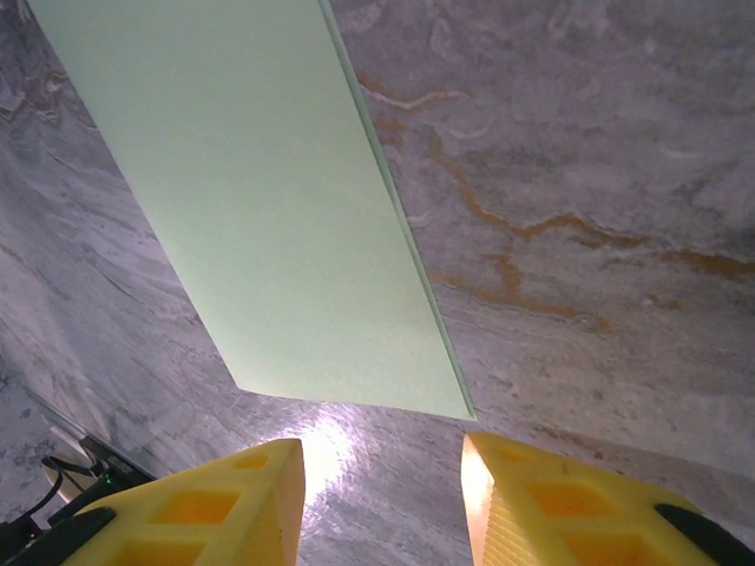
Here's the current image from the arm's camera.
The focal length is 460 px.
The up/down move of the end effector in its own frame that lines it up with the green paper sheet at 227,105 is 2.5 in up.
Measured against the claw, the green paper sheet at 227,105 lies left.
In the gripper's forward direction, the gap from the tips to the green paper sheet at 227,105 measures 1.7 in.
